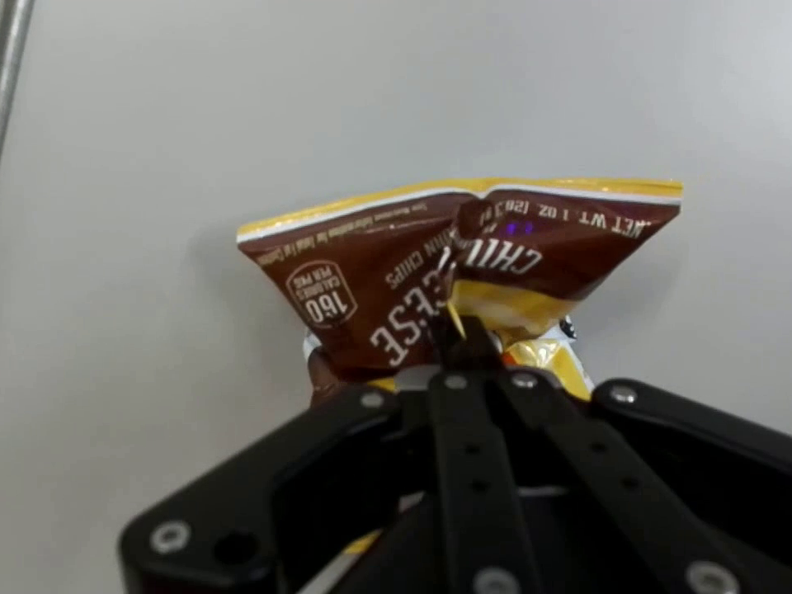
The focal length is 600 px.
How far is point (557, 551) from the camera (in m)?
0.084
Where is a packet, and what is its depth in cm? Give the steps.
Position in the image: (349, 263)
Opposite edges: (451, 180), (487, 326)
Apparent span = sqrt((487 - 451)^2 + (326 - 180)^2) = 150 px
Real span ≈ 4.1 cm
Depth = focal length * real span / apparent span = 600 * 4.1 / 150 = 16.4 cm
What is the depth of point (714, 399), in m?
0.214
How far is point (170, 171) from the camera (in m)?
0.198
